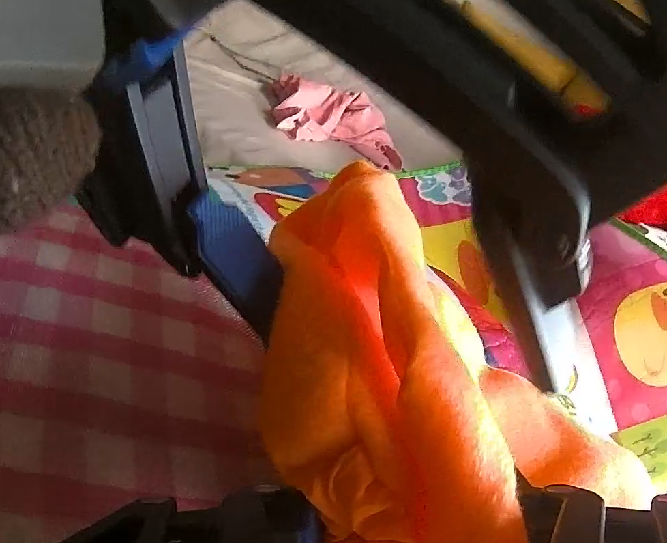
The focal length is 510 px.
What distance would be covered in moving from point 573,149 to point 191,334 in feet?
0.524

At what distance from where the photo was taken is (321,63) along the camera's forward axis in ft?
4.352

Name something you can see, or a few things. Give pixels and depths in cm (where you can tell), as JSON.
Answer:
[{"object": "pink checked cloth", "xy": [31, 363], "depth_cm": 13.8}, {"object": "crumpled pink garment", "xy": [331, 117], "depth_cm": 97.8}, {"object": "orange garment", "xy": [406, 376]}]

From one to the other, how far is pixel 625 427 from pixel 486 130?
592 mm

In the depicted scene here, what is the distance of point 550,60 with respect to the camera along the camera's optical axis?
48.88 inches

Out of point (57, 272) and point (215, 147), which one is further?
point (215, 147)

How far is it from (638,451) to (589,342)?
0.154m

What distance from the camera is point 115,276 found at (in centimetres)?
19.6

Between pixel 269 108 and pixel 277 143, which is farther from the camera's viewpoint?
pixel 269 108

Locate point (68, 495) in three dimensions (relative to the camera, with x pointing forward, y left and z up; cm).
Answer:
(11.2, 7.3, -5.5)

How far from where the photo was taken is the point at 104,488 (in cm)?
12.0

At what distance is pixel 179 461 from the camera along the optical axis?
5.61 inches

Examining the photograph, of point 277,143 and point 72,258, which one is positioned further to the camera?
point 277,143

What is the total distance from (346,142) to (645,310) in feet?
2.203

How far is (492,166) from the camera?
0.076 meters

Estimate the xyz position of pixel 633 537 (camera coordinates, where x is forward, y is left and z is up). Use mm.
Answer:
(71, -54, -47)

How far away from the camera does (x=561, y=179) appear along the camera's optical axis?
0.071 m

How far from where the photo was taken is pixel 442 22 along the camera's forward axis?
0.229 feet
